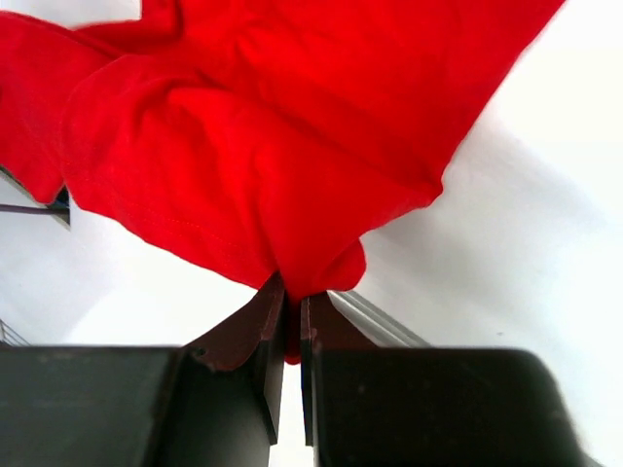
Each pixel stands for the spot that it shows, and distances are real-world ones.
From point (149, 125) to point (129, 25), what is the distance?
125mm

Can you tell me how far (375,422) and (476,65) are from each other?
0.19 metres

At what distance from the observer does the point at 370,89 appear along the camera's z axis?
0.20m

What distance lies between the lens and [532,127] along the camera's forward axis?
17.6cm

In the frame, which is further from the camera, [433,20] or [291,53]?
[291,53]

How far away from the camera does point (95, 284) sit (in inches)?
17.73

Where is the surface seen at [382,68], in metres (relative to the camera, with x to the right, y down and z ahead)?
(0.036, -0.087, 0.192)

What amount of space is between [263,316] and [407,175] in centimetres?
13.3

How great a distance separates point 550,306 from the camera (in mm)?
214

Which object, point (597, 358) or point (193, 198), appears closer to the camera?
point (193, 198)

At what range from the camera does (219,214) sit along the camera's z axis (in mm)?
149

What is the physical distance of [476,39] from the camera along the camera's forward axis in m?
0.17

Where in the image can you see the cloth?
[273,146]

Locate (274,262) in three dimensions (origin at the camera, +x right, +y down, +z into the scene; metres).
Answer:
(-0.014, 0.009, 0.145)

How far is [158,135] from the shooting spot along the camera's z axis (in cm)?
15.7

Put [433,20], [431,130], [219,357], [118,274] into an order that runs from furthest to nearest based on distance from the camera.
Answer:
1. [118,274]
2. [431,130]
3. [433,20]
4. [219,357]

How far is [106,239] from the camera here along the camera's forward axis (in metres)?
0.39

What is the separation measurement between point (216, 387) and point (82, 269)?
1.561ft
